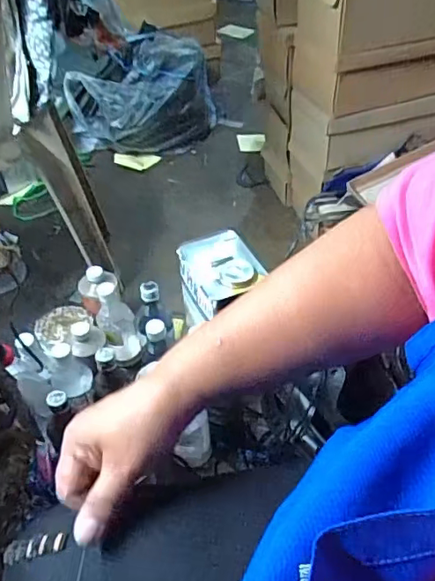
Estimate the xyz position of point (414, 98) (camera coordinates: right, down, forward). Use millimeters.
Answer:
(379, -364, 1085)

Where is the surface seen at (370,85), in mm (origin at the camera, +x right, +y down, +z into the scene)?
(281, -373, 1041)

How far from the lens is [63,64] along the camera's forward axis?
1512 millimetres

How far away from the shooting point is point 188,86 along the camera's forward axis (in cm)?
153.7

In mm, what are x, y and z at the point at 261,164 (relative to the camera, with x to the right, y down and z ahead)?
(119, -333, 1491)

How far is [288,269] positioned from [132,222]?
103.0cm

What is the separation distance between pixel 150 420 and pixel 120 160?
1.302m

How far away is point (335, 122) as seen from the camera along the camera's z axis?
1.053m

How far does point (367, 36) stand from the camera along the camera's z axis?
3.215 ft

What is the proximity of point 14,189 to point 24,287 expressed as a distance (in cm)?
38.8

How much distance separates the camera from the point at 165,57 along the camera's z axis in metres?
1.511

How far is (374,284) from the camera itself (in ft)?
1.083

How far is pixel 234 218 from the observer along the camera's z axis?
55.66 inches

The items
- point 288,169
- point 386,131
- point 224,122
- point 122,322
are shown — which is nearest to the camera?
point 122,322

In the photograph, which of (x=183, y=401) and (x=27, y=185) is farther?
(x=27, y=185)

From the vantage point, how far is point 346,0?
92.5cm

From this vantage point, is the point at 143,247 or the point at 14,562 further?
the point at 143,247

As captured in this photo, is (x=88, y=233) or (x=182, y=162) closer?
(x=88, y=233)

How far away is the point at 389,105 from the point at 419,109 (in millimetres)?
71

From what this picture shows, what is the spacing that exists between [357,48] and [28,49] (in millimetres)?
547

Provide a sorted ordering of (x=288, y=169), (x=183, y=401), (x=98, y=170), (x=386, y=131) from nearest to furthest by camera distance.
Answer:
(x=183, y=401) → (x=386, y=131) → (x=288, y=169) → (x=98, y=170)

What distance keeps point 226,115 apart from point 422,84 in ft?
2.366

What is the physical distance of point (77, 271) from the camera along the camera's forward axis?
3.988ft
